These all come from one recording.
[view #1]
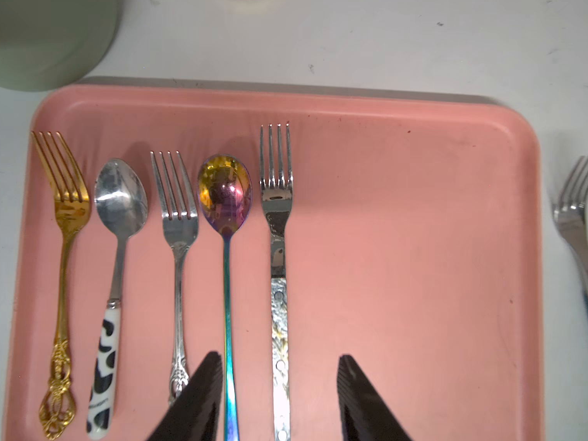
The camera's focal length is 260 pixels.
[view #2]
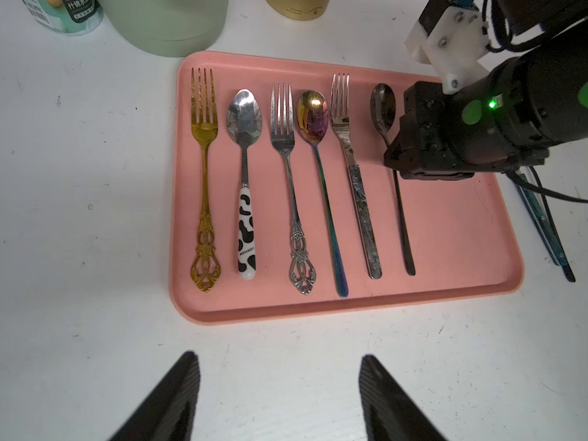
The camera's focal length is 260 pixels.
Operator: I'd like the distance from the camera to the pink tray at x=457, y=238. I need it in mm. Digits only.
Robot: 312
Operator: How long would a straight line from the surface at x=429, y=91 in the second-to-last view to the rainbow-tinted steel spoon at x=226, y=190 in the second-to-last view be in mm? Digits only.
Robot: 178
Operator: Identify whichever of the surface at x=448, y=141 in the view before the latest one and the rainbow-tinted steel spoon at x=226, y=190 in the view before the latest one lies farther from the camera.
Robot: surface at x=448, y=141 in the view before the latest one
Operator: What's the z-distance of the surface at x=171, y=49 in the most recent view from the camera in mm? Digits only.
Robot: 272
